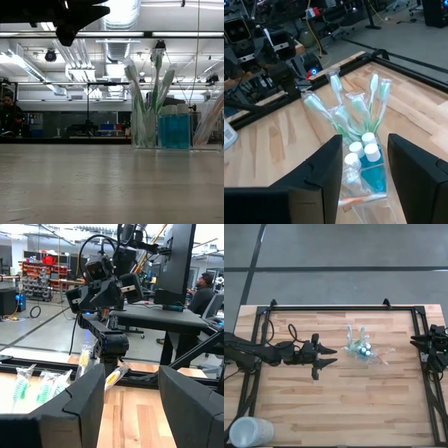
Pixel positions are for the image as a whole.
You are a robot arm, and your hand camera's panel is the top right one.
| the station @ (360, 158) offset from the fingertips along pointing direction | 18.7 cm |
